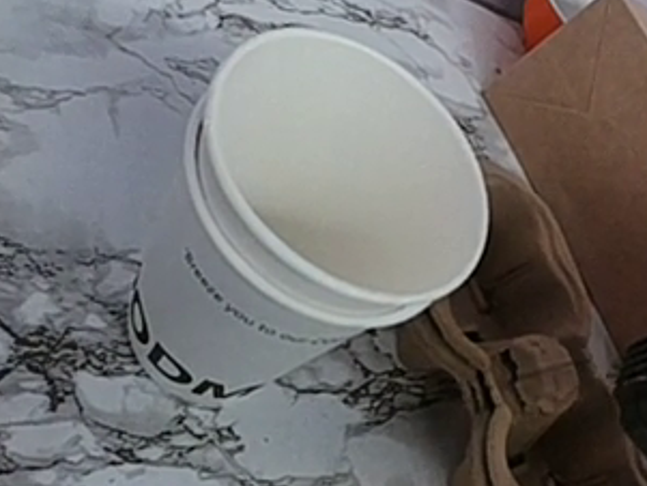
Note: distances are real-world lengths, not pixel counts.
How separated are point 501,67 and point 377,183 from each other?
0.31m

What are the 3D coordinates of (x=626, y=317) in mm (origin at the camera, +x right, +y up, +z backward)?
(184, -44, -413)

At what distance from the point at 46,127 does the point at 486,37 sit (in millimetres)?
342

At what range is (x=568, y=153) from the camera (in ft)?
1.42

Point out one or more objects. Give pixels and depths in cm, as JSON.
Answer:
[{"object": "carrier", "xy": [523, 405], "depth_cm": 28.0}, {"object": "table", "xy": [50, 448], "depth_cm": 23.8}]

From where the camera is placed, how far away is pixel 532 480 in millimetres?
317

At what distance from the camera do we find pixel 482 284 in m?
0.36

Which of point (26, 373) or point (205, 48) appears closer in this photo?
point (26, 373)

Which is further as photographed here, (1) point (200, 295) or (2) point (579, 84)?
(2) point (579, 84)

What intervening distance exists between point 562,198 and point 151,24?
267 millimetres

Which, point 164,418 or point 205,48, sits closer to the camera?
point 164,418

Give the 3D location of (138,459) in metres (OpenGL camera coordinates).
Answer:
(-0.069, -0.076, -0.252)

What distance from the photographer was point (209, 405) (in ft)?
0.91

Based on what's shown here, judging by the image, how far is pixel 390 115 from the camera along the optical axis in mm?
229

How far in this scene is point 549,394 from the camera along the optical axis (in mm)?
282

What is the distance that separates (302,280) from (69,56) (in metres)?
0.21

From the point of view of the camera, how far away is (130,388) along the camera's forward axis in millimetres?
264

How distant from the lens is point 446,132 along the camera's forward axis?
223 mm
